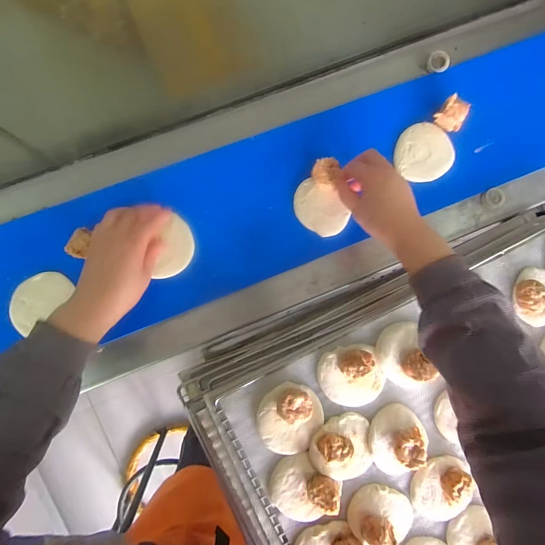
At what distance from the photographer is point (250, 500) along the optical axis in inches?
16.18

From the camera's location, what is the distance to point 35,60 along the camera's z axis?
1430mm

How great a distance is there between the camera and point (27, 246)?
1.580 feet

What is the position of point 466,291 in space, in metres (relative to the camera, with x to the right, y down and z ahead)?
(0.190, 0.018, 0.310)

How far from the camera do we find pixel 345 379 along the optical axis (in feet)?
1.346

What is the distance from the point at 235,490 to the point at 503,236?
54.4 cm

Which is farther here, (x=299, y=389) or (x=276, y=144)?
(x=276, y=144)

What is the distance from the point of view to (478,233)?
498 mm

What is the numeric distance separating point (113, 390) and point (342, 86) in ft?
4.117

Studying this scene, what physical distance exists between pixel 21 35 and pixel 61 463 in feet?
5.747

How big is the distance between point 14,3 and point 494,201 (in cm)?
193.2

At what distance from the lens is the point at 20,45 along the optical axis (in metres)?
1.386

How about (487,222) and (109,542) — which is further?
(487,222)

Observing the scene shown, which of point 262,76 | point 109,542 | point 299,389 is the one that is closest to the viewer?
point 109,542

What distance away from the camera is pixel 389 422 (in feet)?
1.364

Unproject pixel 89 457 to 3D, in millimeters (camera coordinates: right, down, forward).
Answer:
(-652, 661, 1133)

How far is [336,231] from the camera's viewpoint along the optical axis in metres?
0.458

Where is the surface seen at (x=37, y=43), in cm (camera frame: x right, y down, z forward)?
(-105.2, -102.5, 142.3)

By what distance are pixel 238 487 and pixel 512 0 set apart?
4.948 ft

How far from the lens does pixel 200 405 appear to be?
0.415 metres

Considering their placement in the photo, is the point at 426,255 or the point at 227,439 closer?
the point at 426,255

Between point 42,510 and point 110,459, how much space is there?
0.712ft

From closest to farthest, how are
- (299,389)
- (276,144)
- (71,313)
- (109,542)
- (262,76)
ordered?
(109,542) < (71,313) < (299,389) < (276,144) < (262,76)
